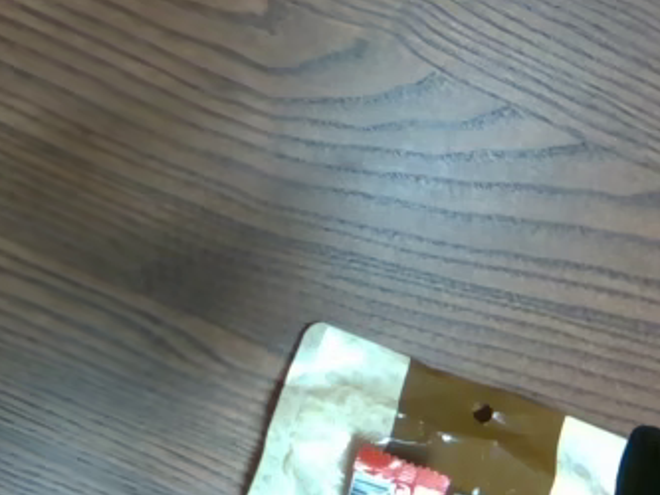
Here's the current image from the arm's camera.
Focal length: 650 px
### Would a 0.059 m advance of the TCP along its approach vector fall short of the brown snack pouch seen at x=530, y=462? Reply YES or NO.
YES

### Which way must you shift to be aligned with the red wrapper: left or right?
Right

### In the wrist camera image, does the gripper need to move up or down to point straight at the red wrapper?
Down

### Should the jaws be shifted right to match up with the brown snack pouch seen at x=530, y=462? Reply YES or NO.
YES

